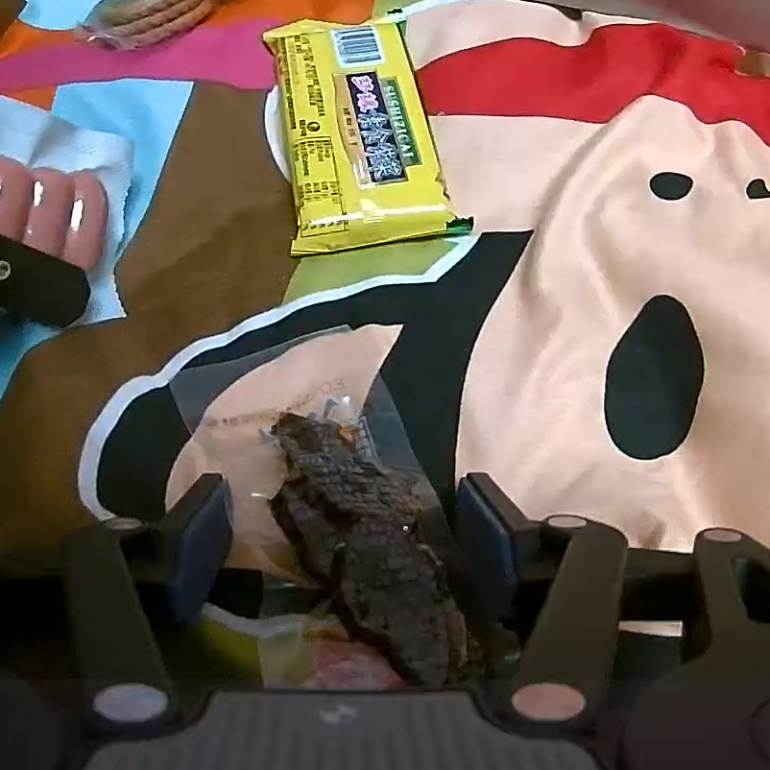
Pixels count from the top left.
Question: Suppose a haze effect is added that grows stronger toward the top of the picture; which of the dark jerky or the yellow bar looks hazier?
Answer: the yellow bar

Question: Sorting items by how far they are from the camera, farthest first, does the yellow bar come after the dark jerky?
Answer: no

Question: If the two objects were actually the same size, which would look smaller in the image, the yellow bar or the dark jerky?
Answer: the yellow bar

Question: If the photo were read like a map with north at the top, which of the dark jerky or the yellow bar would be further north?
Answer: the yellow bar

